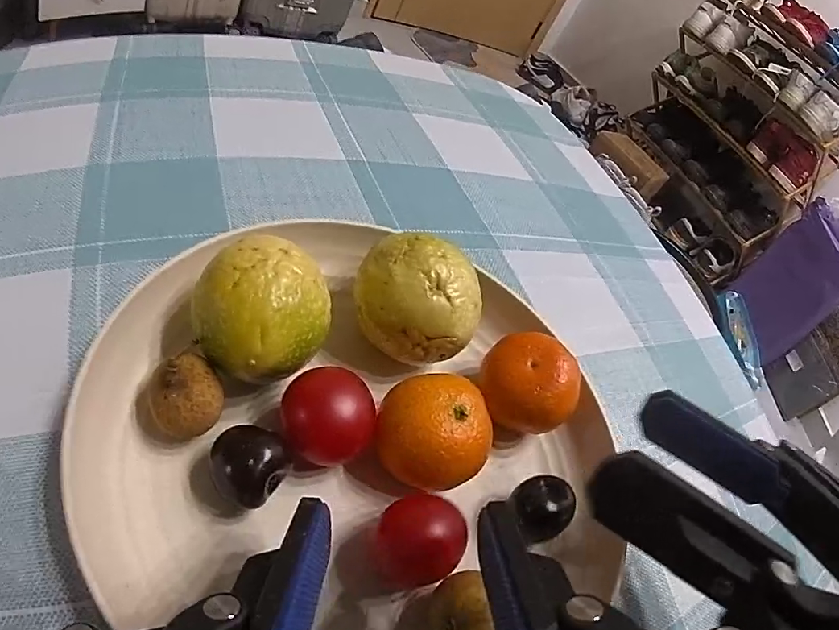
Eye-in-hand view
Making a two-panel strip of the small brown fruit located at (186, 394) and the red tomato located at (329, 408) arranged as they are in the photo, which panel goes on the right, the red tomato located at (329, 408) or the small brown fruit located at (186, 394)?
the red tomato

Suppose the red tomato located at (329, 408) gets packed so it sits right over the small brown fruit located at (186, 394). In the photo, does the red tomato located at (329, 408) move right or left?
left

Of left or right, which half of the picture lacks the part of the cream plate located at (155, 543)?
right

